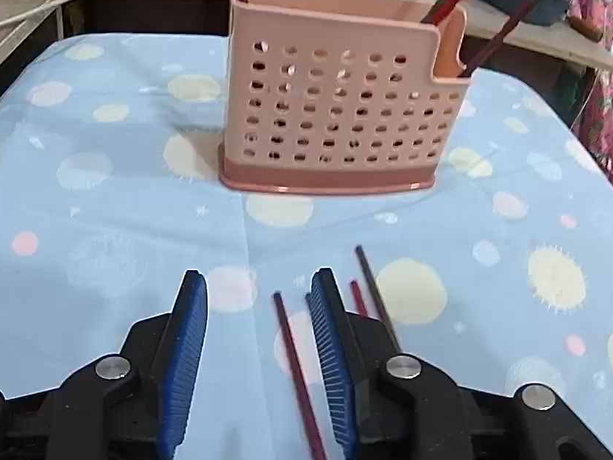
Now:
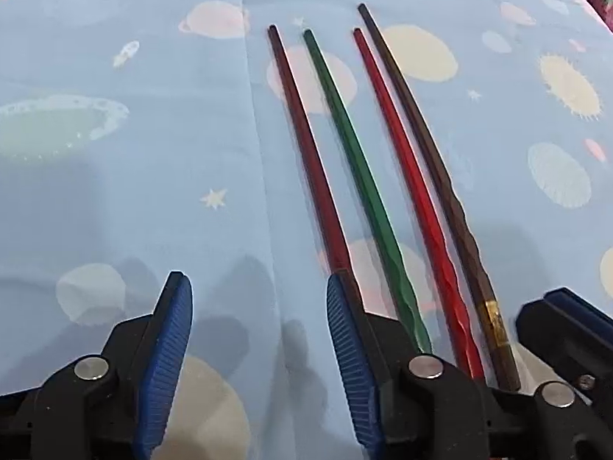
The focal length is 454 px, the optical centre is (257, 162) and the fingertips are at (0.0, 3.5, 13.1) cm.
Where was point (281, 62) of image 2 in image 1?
[285, 333]
